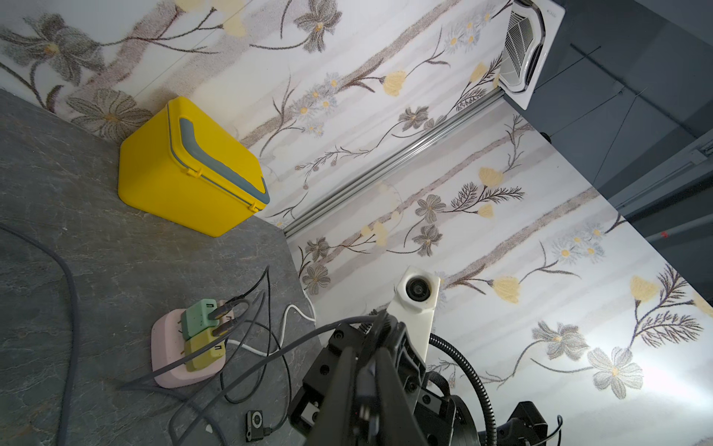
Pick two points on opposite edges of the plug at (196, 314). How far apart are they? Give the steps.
Real size ~ 4.2 cm
Endpoints: (192, 305), (204, 329)
Size in pixels = sqrt((204 - 192)**2 + (329 - 305)**2) = 27 px
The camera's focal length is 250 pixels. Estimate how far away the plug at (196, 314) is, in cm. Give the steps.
Depth = focal length * real size / size in pixels = 250 * 4.2 / 27 = 38.9 cm
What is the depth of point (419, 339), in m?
0.192
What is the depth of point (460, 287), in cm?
79.1
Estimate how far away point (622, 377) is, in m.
0.616
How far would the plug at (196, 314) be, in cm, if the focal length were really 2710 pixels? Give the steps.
Depth = focal length * real size / size in pixels = 2710 * 4.2 / 27 = 421.6 cm
